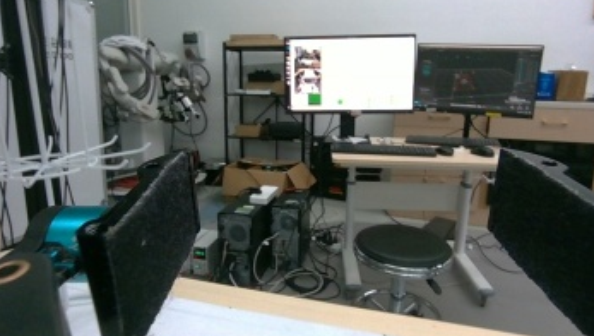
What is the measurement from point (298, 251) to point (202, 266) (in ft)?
1.55

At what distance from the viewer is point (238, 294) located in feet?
1.86

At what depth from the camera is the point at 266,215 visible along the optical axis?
6.018 feet

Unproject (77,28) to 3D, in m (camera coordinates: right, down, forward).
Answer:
(-1.338, -0.854, 2.258)

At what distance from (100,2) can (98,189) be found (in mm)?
1833

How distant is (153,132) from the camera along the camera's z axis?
3165 millimetres

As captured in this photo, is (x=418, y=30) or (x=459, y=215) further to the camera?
(x=418, y=30)

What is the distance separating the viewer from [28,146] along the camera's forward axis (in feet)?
4.29

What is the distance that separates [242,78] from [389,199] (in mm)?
2131

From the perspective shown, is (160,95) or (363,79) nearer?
(363,79)

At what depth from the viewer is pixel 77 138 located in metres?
2.30

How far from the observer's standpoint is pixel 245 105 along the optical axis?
3668 millimetres

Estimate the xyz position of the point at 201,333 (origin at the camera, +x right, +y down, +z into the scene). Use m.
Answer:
(-0.114, 0.197, 0.452)

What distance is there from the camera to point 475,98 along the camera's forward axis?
1.78 meters

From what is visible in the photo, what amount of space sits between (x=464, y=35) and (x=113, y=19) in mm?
3112

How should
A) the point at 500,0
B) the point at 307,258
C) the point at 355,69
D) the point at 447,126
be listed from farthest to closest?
1. the point at 500,0
2. the point at 447,126
3. the point at 307,258
4. the point at 355,69

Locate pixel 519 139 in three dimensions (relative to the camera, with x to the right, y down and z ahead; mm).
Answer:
(1426, -181, 2336)

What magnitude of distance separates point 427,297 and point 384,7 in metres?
2.34

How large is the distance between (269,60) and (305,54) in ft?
5.85

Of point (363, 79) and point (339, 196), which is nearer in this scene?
point (363, 79)

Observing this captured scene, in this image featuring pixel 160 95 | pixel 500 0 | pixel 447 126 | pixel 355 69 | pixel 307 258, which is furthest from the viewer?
pixel 160 95

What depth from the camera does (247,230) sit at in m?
1.71

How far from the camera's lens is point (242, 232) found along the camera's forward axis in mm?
1714
